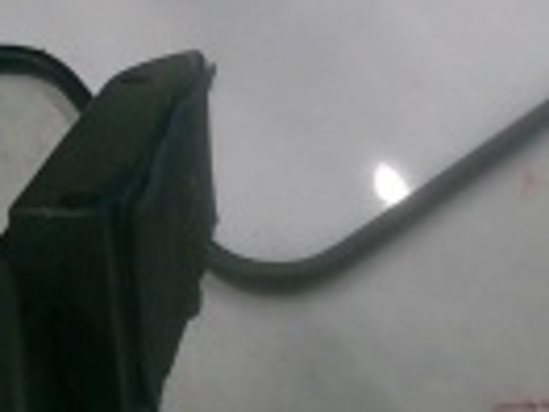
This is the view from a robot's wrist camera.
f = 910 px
(1) Which of the surface at 68,243 and the surface at 284,222 is at the front, depth-wise?
Solution: surface at 68,243
(2) Along the viewing direction, how far away is the surface at 176,372? Measure in millimeters. Digits only.
Solution: 153
(3) Estimate the real-world distance between the surface at 176,372 and the surface at 330,335. Measure in millimeters. Digits only.
Solution: 26
(4) How far are the surface at 284,222 and the surface at 542,164 from each other? Measure in millimeters. Digits only.
Solution: 51
(5) Give the depth of the surface at 330,335 relative to the camera. Measure in millimeters. Digits only.
Solution: 155
(6) how far away is the surface at 68,243 from the surface at 501,126
Measure in millimeters. Digits only.
Solution: 116
(7) camera to the surface at 542,164 distance pls
Measure in millimeters. Digits only.
Solution: 171
